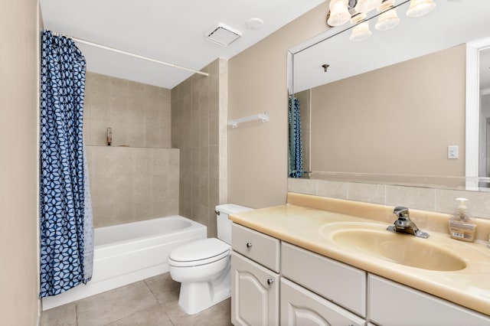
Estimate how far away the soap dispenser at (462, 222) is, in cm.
99.3
